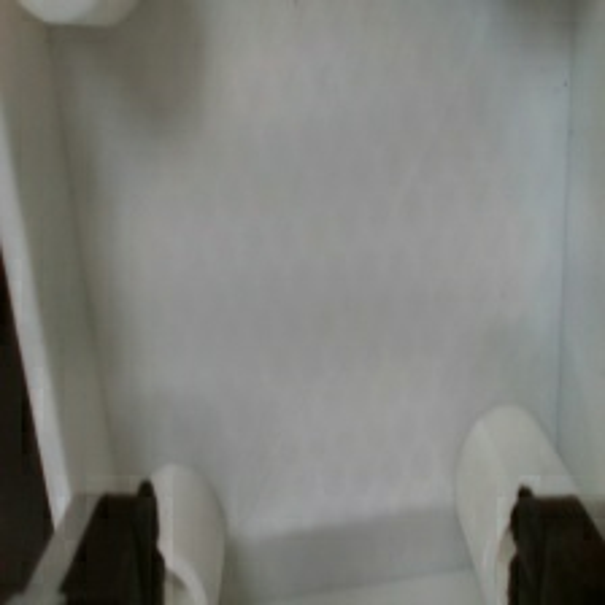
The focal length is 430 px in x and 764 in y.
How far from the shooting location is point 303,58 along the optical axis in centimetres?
12.4

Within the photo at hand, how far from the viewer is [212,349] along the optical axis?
13.9 centimetres

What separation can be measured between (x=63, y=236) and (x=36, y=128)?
0.018 metres

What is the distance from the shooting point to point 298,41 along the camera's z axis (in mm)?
123

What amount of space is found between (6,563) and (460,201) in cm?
17.5

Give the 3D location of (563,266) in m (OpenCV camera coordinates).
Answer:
(0.081, -0.006, 0.136)

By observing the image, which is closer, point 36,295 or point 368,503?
point 36,295

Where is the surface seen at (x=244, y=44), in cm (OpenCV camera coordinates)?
(-1.8, -4.1, 12.3)

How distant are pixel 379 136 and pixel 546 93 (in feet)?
0.163

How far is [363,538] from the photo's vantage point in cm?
15.3

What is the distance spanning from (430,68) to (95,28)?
0.096 meters

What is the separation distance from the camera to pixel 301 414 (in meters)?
0.144

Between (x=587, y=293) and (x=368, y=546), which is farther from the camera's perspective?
(x=368, y=546)

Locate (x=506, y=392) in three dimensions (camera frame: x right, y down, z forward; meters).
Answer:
(0.067, 0.018, 0.144)

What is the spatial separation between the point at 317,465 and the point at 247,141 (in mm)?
66

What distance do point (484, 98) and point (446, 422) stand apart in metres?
0.061

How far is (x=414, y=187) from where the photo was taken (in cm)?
13.1

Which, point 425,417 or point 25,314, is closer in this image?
point 25,314

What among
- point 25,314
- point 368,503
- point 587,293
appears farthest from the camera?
point 368,503

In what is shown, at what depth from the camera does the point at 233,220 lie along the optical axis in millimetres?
132

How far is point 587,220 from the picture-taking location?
0.126 m

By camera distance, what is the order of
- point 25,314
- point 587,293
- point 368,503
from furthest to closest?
point 368,503, point 587,293, point 25,314

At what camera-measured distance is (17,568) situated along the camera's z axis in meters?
0.157
